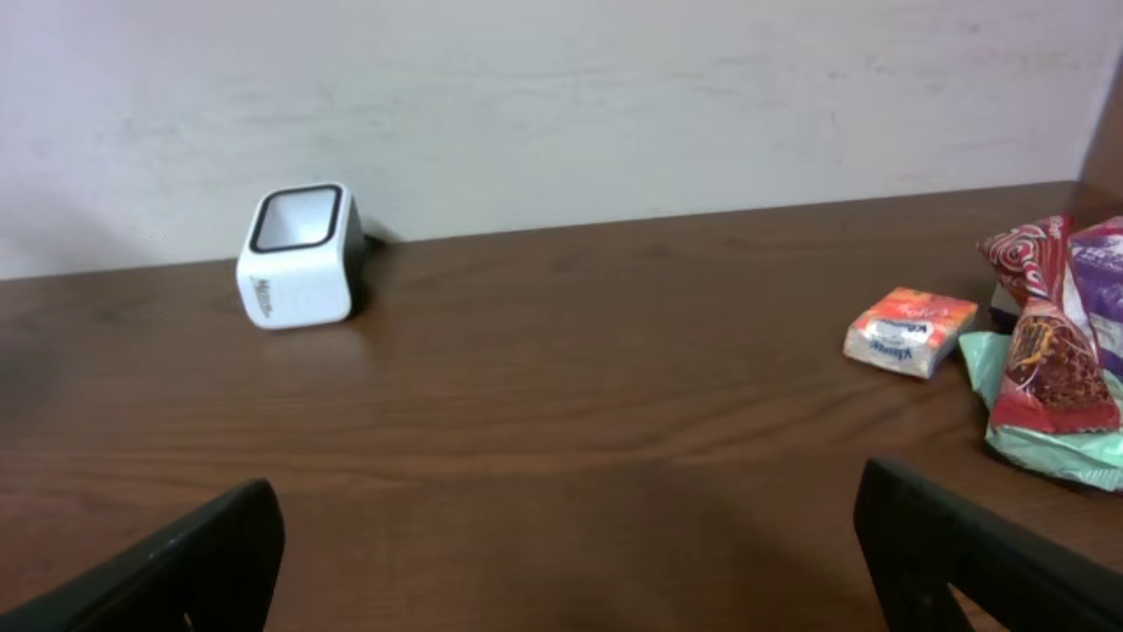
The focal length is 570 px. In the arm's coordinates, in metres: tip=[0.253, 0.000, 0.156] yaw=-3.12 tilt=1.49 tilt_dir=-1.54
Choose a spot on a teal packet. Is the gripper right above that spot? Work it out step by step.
Teal packet: pixel (1074, 457)
Spot straight below the gripper: below the picture
Gap right in the picture ≈ 0.233 m
Gap up in the picture ≈ 0.137 m
Picture right, in the arm's axes = (cos(yaw), sin(yaw)) = (cos(-3.12), sin(-3.12)) = (-1.000, -0.022)
Picture up, in the arm's axes = (-sin(yaw), cos(yaw)) = (0.022, -1.000)
Move = gap right × picture right + gap up × picture up = 0.233 × (-1.000, -0.022) + 0.137 × (0.022, -1.000) = (-0.230, -0.142) m
Goal = tip + move = (0.253, 0.000) + (-0.230, -0.142) = (0.023, -0.142) m
Length of the move = √((-0.230)² + (-0.142)²) = 0.270 m
Lined up (within 0.02 m)? 0.270 ≥ 0.02, so no
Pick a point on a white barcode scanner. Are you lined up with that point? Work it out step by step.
White barcode scanner: pixel (302, 257)
Spot straight below the gripper: below the picture
Gap right in the picture ≈ -0.215 m
Gap up in the picture ≈ 0.351 m
Picture right, in the arm's axes = (cos(yaw), sin(yaw)) = (cos(-3.12), sin(-3.12)) = (-1.000, -0.022)
Picture up, in the arm's axes = (-sin(yaw), cos(yaw)) = (0.022, -1.000)
Move = gap right × picture right + gap up × picture up = -0.215 × (-1.000, -0.022) + 0.351 × (0.022, -1.000) = (0.223, -0.346) m
Goal = tip + move = (0.253, 0.000) + (0.223, -0.346) = (0.476, -0.346) m
Length of the move = √(0.223² + (-0.346)²) = 0.412 m
Lined up (within 0.02 m)? 0.412 ≥ 0.02, so no
